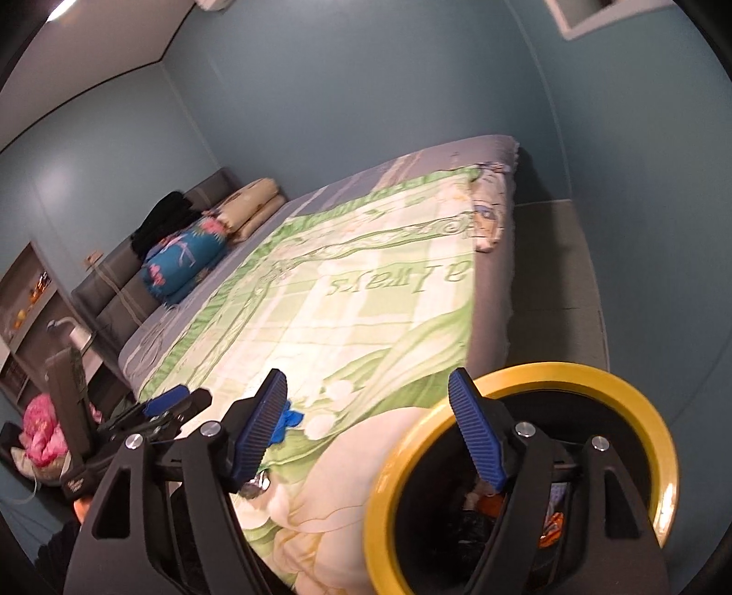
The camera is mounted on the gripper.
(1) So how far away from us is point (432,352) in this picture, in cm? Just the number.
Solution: 40.5
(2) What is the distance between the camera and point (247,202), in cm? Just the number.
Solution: 191.8
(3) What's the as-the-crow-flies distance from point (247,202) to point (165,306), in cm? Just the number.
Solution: 97.2
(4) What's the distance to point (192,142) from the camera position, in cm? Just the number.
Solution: 208.6
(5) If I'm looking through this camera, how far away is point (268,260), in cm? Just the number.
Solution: 112.8
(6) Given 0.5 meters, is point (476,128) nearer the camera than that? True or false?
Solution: false
